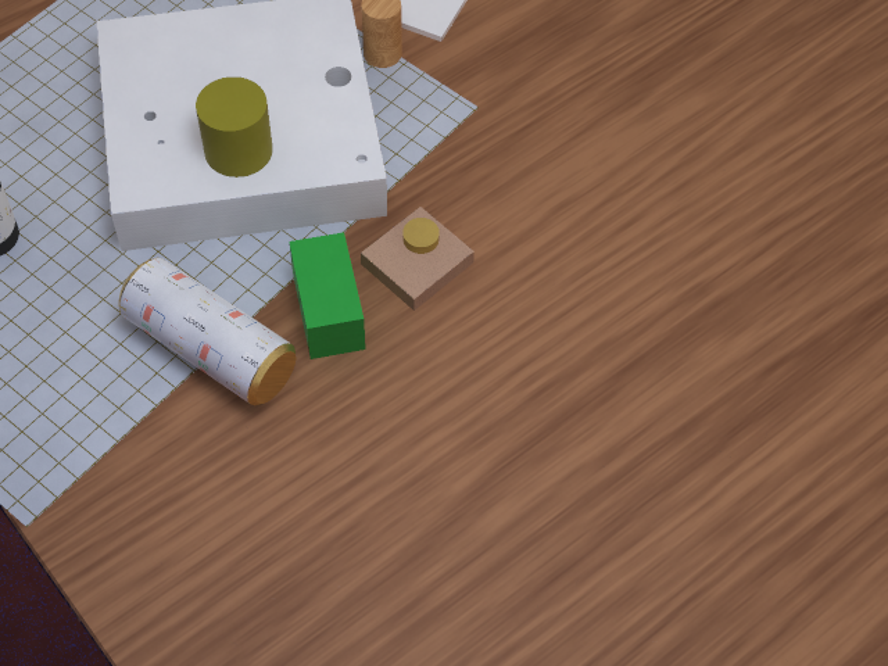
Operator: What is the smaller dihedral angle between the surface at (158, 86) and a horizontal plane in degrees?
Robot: 0°.
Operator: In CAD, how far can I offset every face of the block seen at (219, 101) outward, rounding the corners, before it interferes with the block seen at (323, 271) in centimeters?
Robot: 4.2 centimeters.
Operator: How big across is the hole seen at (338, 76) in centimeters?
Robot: 2.2 centimeters.
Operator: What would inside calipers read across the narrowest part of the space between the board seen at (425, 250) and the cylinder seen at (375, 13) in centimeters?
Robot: 16.3 centimeters.
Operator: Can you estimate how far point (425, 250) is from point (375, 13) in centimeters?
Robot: 22.0 centimeters.
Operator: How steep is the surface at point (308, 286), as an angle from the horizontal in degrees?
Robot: 0°.
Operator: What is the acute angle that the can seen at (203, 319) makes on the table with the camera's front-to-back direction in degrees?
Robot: 56°.
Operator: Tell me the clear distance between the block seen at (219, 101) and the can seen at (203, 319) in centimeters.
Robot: 3.8 centimeters.
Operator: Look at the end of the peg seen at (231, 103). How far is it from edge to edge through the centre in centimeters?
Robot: 5.4 centimeters.
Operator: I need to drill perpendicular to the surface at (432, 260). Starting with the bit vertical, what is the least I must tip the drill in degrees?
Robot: 1°.
